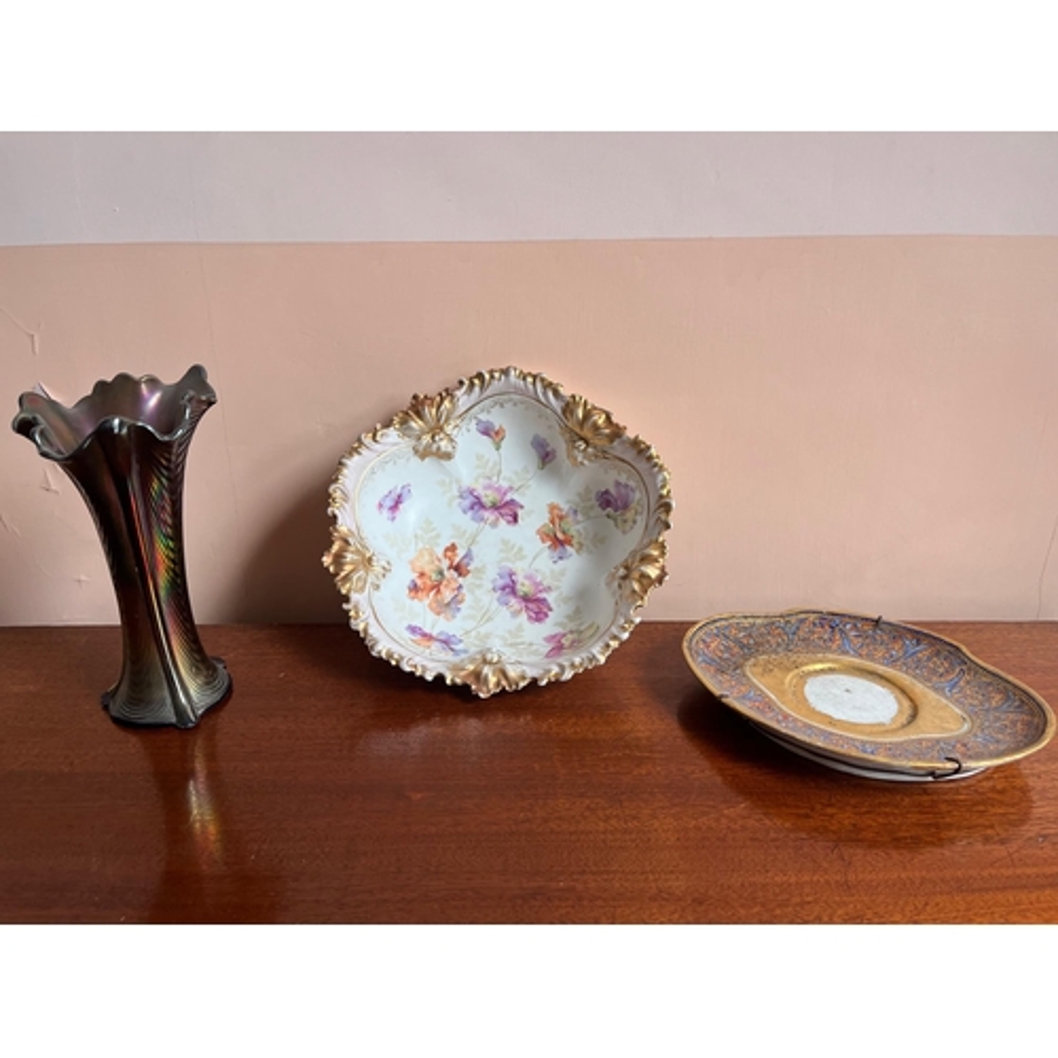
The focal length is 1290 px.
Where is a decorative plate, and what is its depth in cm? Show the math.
Location: (498, 534)
Opposite edges: (324, 563), (671, 504)
Size in the image = √((671 − 324)² + (563 − 504)²) = 352 px
Physical size ≈ 26.2 cm
Distance from the camera = focal length × physical size / size in the image = 1290 × 26.2 / 352 = 96.0 cm
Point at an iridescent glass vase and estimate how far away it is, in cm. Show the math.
Location: (140, 532)
Opposite edges: (111, 384), (178, 726)
Size in the image = √((178 − 111)² + (726 − 384)²) = 349 px
Physical size ≈ 23.4 cm
Distance from the camera = focal length × physical size / size in the image = 1290 × 23.4 / 349 = 86.5 cm
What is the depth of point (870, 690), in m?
0.912
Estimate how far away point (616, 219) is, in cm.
93.3
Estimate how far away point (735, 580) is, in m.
1.027
